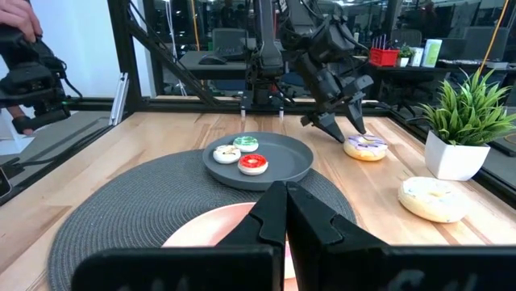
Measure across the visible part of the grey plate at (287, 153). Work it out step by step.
True size ≈ 18.8 cm
Edge pixels: (203, 161), (312, 161)
Size in pixels = 312 - 203 = 109 px
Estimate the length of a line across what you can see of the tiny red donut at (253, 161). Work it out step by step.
True size ≈ 4.5 cm
Edge pixels: (239, 161), (266, 161)
Size in pixels = 266 - 239 = 27 px
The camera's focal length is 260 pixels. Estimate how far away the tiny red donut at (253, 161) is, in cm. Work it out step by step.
Depth = focal length × true size / size in pixels = 260 × 4.5 / 27 = 43.3 cm
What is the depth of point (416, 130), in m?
0.638
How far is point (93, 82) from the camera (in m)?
2.800
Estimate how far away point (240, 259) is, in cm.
3.5
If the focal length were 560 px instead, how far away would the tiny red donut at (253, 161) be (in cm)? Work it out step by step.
Depth = focal length × true size / size in pixels = 560 × 4.5 / 27 = 93.3 cm
